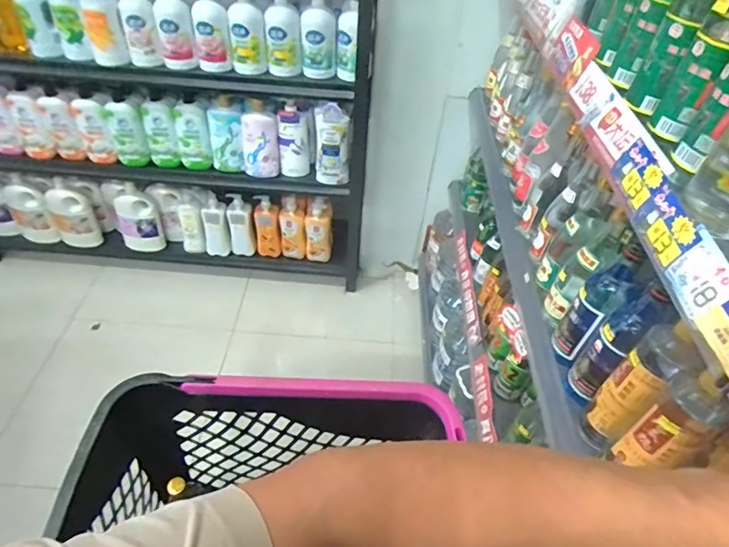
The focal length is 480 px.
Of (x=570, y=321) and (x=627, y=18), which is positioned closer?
(x=627, y=18)

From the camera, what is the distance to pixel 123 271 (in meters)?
1.965

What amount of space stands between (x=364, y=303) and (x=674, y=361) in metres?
1.429

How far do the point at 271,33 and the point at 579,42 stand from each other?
2.610ft

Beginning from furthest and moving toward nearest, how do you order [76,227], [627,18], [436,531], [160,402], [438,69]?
1. [76,227]
2. [438,69]
3. [160,402]
4. [627,18]
5. [436,531]

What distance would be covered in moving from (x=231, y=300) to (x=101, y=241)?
57.0 centimetres

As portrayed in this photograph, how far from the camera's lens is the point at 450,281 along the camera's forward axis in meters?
1.480

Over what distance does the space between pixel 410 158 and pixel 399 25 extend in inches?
18.12

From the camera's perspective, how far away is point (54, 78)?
1.373m

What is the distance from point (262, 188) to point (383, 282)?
0.591 metres

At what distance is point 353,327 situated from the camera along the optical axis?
1.944m

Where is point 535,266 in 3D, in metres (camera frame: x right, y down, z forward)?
(0.317, -0.012, 0.890)

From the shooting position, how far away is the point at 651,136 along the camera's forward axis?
55.3 centimetres

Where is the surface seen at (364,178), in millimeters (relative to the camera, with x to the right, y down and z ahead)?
(1, -333, 1692)

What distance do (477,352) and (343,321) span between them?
0.850 metres

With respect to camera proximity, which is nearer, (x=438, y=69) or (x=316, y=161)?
(x=438, y=69)

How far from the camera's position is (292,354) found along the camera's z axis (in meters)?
1.803

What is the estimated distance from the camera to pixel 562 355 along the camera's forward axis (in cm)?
74.8

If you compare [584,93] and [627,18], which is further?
[584,93]

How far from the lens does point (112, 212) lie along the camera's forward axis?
69.64 inches

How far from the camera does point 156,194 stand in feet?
5.807

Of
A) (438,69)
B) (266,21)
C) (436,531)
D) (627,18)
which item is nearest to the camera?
(436,531)

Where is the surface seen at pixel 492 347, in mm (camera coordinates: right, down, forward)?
(293, 168, 1097)
